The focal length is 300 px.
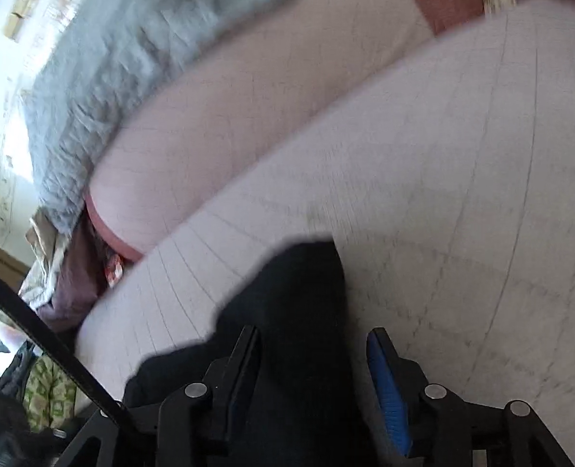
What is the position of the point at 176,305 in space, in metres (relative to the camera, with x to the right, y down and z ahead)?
(-0.126, 0.079, 0.310)

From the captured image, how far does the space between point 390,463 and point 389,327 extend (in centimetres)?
6.7

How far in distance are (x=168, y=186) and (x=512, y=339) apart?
459mm

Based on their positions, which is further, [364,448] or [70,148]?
[70,148]

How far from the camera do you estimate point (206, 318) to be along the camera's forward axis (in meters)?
0.254

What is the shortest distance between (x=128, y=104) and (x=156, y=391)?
1.267ft

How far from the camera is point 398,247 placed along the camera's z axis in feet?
0.506

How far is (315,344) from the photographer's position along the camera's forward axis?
0.402 ft

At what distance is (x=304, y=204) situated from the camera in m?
0.240

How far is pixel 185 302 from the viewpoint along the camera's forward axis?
30.0 cm

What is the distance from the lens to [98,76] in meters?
0.306

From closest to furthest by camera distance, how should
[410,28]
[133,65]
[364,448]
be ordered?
[364,448], [410,28], [133,65]

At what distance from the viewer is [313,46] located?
11.18 inches

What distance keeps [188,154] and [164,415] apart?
0.384 m

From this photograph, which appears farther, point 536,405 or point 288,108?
point 288,108

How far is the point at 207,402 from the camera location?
0.236 feet

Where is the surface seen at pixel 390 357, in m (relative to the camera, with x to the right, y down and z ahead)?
(0.034, 0.041, 0.088)

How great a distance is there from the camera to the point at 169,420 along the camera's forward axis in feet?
0.201

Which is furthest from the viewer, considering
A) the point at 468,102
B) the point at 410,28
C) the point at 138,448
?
the point at 410,28

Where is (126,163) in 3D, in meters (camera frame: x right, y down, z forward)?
(-0.265, -0.118, 0.426)

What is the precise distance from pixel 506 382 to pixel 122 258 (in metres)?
0.680

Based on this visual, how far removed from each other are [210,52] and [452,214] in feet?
1.050

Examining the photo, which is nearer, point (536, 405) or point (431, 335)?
point (536, 405)
